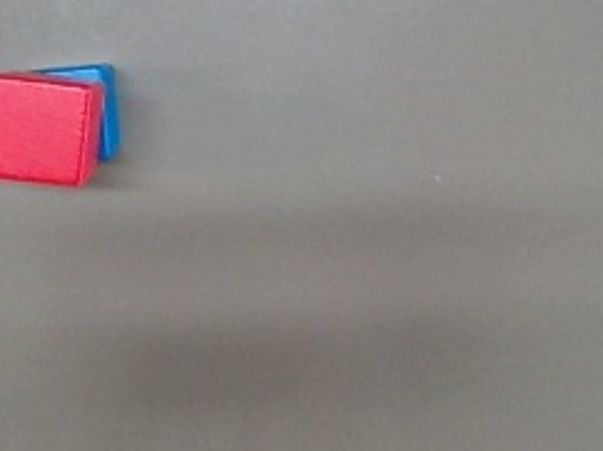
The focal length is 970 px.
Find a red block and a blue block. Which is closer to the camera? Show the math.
Red block: at (46, 118), depth ~ 45.2 cm
Blue block: at (110, 135), depth ~ 51.6 cm
Depths: 45.2 < 51.6
Closer to the camera: red block
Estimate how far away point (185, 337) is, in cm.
56.8
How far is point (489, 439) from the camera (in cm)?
57.5
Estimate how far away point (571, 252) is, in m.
0.560
